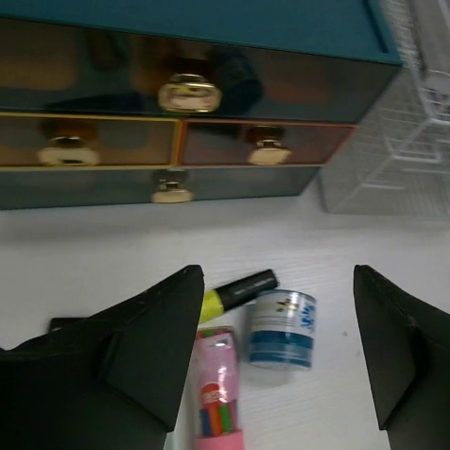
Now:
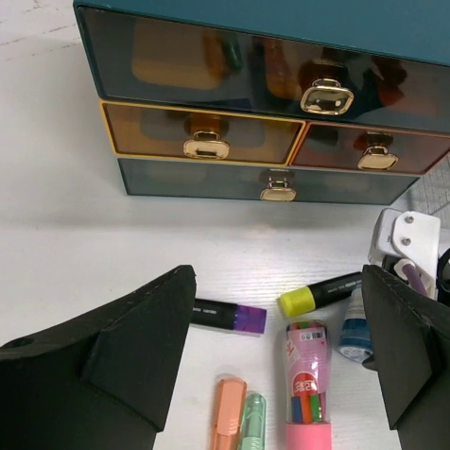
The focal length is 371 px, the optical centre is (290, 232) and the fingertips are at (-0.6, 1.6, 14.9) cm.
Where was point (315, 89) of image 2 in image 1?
[172, 86]
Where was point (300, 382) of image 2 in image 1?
[207, 393]
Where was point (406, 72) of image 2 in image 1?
[279, 63]
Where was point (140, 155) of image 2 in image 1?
out of view
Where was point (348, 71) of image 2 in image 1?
[215, 64]
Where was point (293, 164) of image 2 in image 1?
[180, 164]
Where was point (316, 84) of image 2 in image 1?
[173, 80]
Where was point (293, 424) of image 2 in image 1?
[203, 438]
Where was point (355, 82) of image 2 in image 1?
[224, 76]
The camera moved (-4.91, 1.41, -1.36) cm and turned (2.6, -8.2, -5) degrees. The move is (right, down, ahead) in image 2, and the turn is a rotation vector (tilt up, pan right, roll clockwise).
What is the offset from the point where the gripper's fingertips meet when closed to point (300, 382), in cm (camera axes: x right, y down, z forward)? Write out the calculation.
Same point in image 1: (207, 393)
Lens distortion: small
Without the rotation = (207, 393) rotated by (-2.6, 8.2, 5) degrees = (246, 404)
Parallax in x = 246 − 300 = -54 px
Pixels from centre = 246 − 290 = -44 px
Depth = (focal length × move right − pixels from centre × move ahead) / parallax = (371 × (-4.91) − (-44) × (-1.36)) / (-54) = (-1821.61 − 59.84) / (-54) = -1881.45 / (-54) = 34.8 cm
Right of the camera = (x − centre x) × depth / focal length = (300 − 290) × 34.8 / 371 = 0.9 cm
Down from the camera = (y − centre y) × depth / focal length = (382 − 232) × 34.8 / 371 = 14.1 cm
Offset = (right, down, depth) − fingertips = (0.9, 14.1, 34.8) − (-0.6, 1.6, 14.9) = (1.5, 12.5, 19.9) cm
Between the fingers? no
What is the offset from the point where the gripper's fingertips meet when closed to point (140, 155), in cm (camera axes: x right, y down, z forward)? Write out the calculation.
Same point in image 1: out of view, so can't triangulate
Depth by eye ≈ 33.6 cm
Right of the camera = (x − centre x) × depth / focal length = (140 − 290) × 33.6 / 371 = -13.6 cm
Down from the camera = (y − centre y) × depth / focal length = (155 − 232) × 33.6 / 371 = -7.0 cm
Offset = (right, down, depth) − fingertips = (-13.6, -7.0, 33.6) − (-0.6, 1.6, 14.9) = (-13.0, -8.6, 18.7) cm
Between the fingers? no
